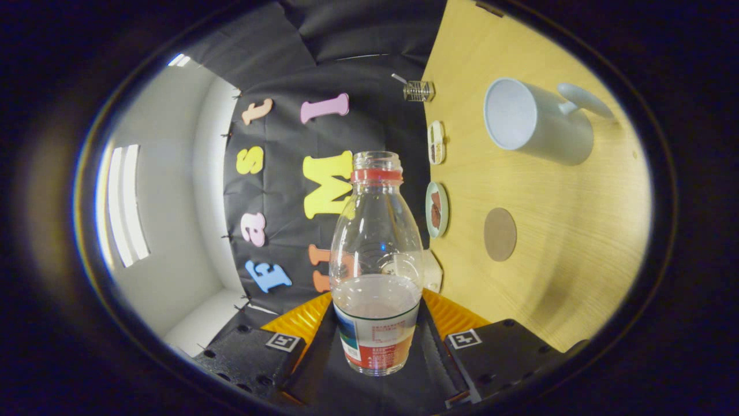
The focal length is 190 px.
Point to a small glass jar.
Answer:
(418, 91)

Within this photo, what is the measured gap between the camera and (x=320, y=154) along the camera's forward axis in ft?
2.908

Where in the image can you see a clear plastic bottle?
(376, 242)

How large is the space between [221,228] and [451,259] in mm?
1663

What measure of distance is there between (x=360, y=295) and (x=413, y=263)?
0.037 m

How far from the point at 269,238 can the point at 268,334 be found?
1143 mm

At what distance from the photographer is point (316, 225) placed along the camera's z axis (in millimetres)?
960

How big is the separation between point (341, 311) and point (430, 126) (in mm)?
672

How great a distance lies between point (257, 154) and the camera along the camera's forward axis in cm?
94.3

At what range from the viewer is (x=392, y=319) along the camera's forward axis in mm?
97

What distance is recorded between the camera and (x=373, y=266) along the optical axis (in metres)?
0.099

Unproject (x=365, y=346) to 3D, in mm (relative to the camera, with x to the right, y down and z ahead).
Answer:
(-6, 102, 99)

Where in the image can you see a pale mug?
(534,121)

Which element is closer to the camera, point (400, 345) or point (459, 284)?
point (400, 345)

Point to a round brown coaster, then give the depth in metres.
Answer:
(500, 234), 0.250 metres

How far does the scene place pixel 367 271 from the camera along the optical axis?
0.099m

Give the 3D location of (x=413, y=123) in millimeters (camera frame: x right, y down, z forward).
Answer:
(178, -489, 770)

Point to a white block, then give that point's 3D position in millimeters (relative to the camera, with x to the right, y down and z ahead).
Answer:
(433, 270), at (184, 199, 551)

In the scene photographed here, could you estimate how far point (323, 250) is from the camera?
0.978 m

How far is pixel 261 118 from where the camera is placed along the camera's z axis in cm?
90.2

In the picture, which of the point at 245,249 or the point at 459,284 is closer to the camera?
the point at 459,284

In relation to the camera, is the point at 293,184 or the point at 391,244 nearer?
the point at 391,244

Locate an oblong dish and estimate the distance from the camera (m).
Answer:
(437, 141), 0.537 m
